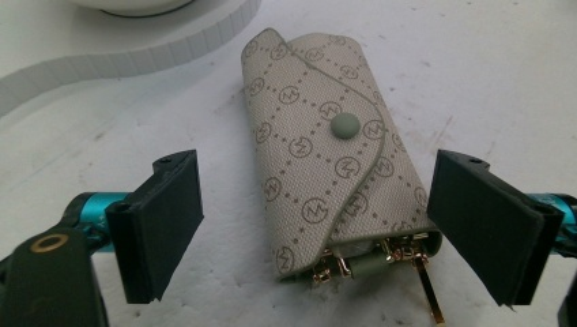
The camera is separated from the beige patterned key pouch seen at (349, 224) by 0.093 meters.
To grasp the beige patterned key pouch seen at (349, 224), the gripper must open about 0.055 meters.
